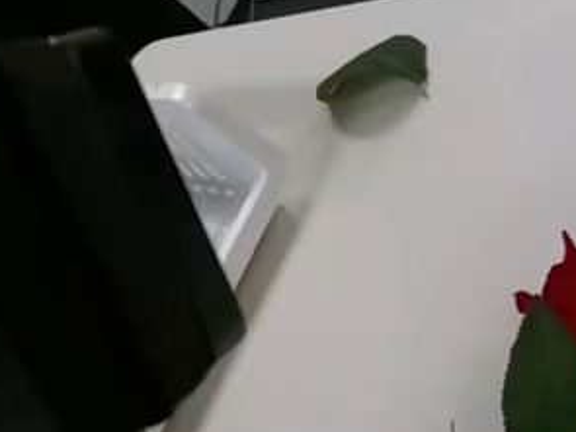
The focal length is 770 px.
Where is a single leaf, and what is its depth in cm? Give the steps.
Pixel: (373, 69)
Opposite edges: (327, 77), (426, 58)
Span in the image = √((426 - 327)² + (77 - 58)²) = 101 px
Real span ≈ 7.5 cm
Distance = focal length · real span / span in the image = 770 · 7.5 / 101 = 57.2 cm
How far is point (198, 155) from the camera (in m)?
0.598
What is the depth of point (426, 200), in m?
0.499
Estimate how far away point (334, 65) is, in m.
0.645
